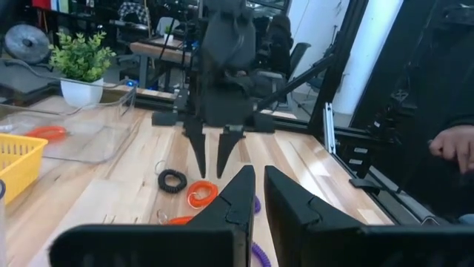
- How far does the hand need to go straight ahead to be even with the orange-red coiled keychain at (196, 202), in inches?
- 7.8 in
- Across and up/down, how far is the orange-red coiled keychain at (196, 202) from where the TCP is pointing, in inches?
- left by 2.8 in / down by 6.1 in
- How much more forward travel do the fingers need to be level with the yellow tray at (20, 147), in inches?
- 7.6 in
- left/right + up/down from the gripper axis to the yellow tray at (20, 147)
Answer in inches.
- left by 11.8 in / down by 2.6 in
